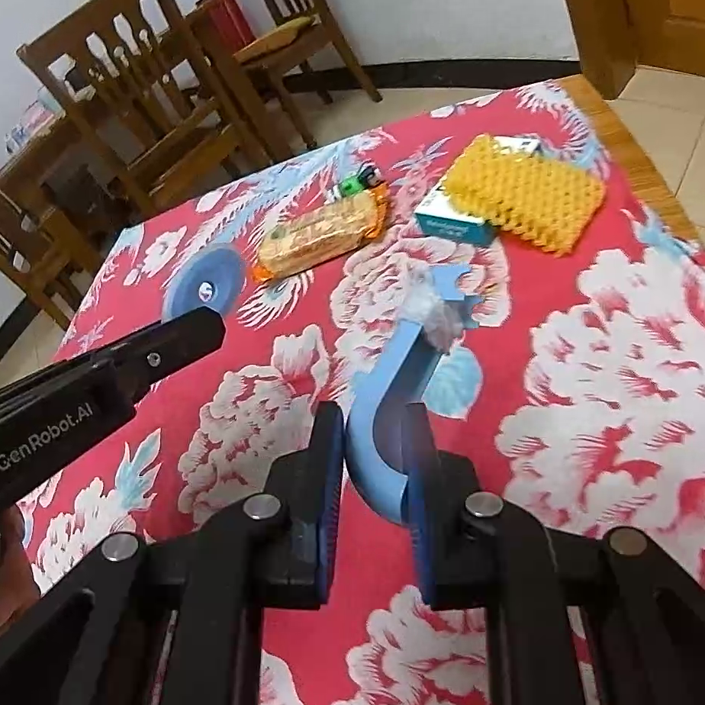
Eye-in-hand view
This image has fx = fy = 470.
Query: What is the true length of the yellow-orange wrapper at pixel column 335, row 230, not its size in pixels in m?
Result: close to 0.097 meters
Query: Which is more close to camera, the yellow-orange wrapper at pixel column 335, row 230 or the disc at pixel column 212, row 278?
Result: The disc is the nearer one.
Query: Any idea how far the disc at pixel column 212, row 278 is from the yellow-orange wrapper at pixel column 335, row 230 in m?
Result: Estimated: 0.129 meters.
